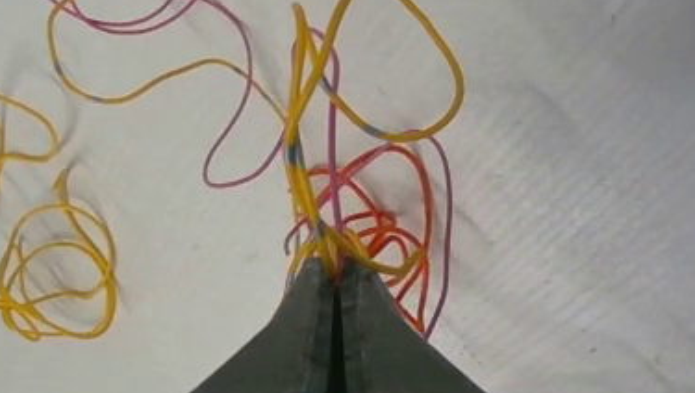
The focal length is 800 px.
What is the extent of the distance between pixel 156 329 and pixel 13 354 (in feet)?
0.338

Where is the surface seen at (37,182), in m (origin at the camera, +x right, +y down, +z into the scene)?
(-0.127, -0.006, 0.323)

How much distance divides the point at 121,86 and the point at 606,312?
17.9cm

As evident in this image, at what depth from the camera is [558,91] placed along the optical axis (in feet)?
0.681

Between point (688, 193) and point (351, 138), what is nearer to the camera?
point (688, 193)

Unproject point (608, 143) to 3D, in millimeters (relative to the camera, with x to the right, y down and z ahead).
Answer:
(67, -14, 206)

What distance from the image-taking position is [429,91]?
22.5 centimetres

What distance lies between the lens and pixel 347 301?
0.117 metres

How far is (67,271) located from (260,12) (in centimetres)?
15.7

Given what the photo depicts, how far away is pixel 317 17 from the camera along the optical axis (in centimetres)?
23.4

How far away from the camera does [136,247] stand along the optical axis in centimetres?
30.8

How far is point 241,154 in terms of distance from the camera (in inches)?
10.49

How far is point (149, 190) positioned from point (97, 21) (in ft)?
0.207

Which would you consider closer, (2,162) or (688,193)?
(688,193)

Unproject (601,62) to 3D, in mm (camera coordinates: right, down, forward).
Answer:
(64, -34, 200)

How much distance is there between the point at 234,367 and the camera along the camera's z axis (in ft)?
0.304

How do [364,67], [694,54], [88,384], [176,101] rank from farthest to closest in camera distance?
[88,384]
[176,101]
[364,67]
[694,54]

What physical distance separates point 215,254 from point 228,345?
3.8cm

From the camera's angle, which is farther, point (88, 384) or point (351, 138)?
point (88, 384)

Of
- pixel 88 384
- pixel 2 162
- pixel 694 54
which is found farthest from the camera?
pixel 88 384

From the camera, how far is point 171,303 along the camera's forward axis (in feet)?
1.017

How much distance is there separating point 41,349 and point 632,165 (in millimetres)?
278

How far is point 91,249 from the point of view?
32.0 centimetres
